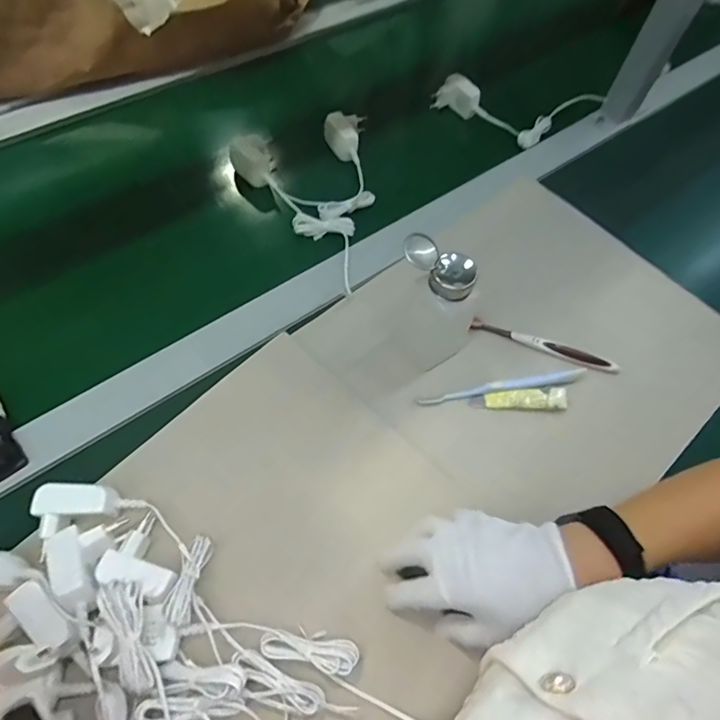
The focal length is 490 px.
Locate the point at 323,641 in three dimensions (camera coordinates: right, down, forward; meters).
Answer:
(-0.029, 0.222, 0.387)

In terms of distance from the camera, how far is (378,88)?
106.9cm

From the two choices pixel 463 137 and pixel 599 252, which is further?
pixel 463 137

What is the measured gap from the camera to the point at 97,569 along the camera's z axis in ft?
1.247

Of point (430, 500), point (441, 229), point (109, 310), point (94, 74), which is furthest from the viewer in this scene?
point (441, 229)

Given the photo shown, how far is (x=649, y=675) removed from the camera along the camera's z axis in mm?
239

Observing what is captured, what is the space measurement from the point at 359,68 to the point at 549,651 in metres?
1.367

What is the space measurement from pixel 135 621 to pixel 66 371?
0.368 metres

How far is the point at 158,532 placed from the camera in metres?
0.419

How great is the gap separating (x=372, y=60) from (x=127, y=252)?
0.924 meters

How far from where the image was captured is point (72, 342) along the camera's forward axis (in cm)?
60.5

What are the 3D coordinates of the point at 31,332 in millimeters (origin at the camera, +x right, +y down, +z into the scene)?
(-393, -33, 587)

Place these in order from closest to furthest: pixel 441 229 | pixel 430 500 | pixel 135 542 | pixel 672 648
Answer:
pixel 672 648 < pixel 135 542 < pixel 430 500 < pixel 441 229

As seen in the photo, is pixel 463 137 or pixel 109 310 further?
pixel 463 137

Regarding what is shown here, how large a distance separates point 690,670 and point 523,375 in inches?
12.88

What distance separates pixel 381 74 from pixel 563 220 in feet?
2.169

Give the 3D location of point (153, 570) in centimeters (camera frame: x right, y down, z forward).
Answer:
(-16.0, 16.4, 38.1)

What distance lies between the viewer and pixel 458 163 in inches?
32.62

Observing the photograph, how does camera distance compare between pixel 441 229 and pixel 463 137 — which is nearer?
pixel 463 137

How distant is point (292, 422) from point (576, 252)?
502mm

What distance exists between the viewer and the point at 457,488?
451 millimetres

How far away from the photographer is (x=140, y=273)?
608 mm

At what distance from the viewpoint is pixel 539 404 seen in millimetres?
506
